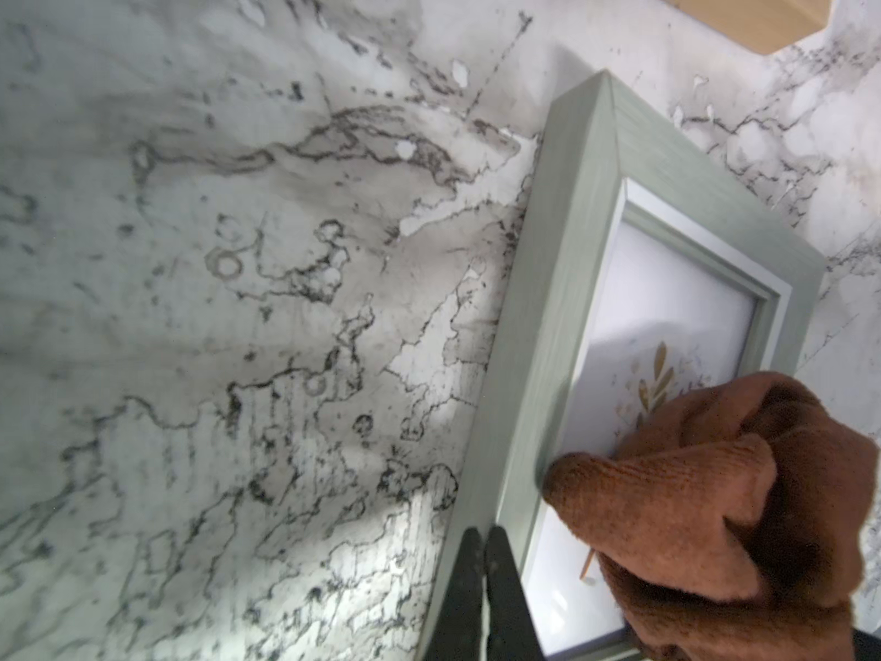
Left/right offset of the reddish-brown knit cloth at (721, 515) with respect to the end effector (inches)? Just the number. Count right as positive.
Answer:
2.6
In this picture, how far from the camera is the reddish-brown knit cloth (inches)? Just the number.
Answer:
3.8
